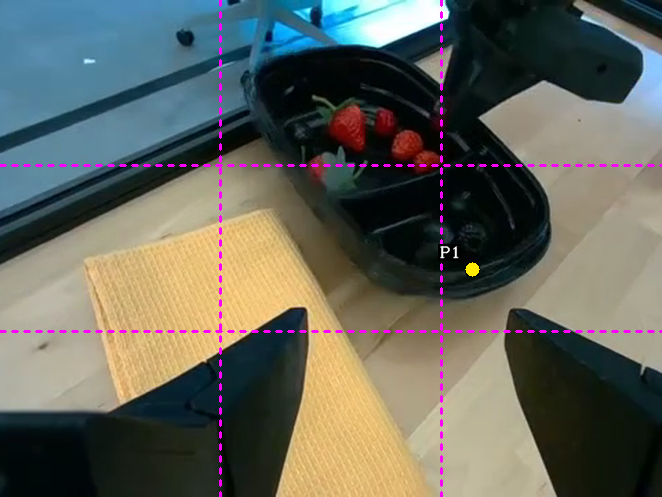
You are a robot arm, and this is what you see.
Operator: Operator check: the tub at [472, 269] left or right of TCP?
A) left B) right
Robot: B
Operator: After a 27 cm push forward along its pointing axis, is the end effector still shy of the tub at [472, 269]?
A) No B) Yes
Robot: A
